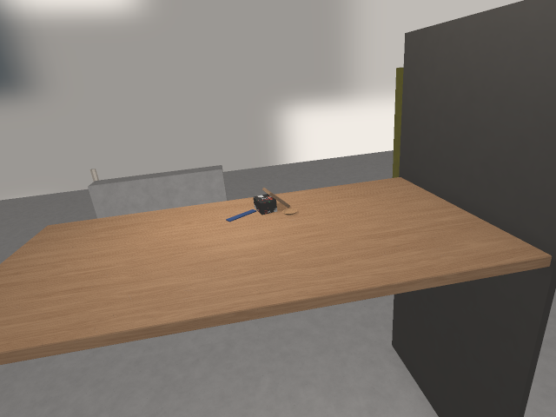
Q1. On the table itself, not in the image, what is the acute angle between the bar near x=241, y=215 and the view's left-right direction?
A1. ~41°

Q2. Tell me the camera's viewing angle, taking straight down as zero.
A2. ~69°

